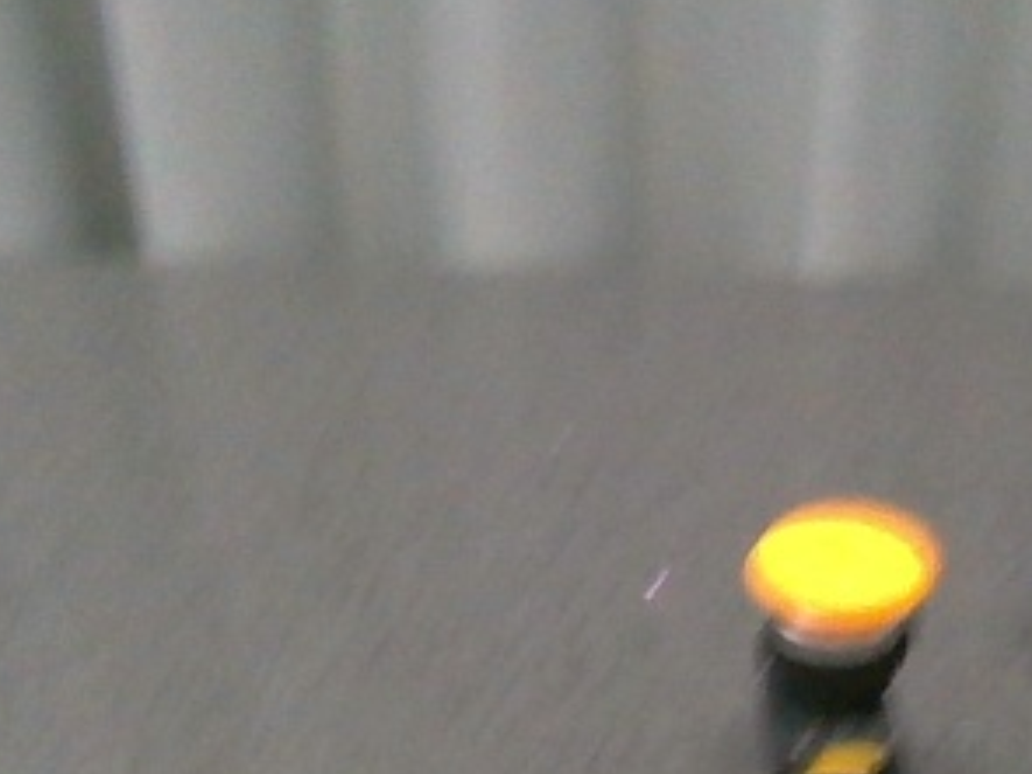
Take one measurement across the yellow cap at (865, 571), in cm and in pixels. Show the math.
Physical size ~ 3.9 cm
Endpoints: (746, 563), (935, 576)
Size in the image = sqrt((935 - 746)**2 + (576 - 563)**2) = 189 px
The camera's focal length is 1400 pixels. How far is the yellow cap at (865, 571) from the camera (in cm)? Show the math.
Depth = focal length * physical size / size in the image = 1400 * 3.9 / 189 = 28.9 cm
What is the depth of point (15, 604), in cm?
41.1
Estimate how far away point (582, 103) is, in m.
0.649
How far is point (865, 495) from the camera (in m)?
0.478
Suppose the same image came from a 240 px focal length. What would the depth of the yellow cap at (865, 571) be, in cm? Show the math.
Depth = focal length * physical size / size in the image = 240 * 3.9 / 189 = 5.0 cm
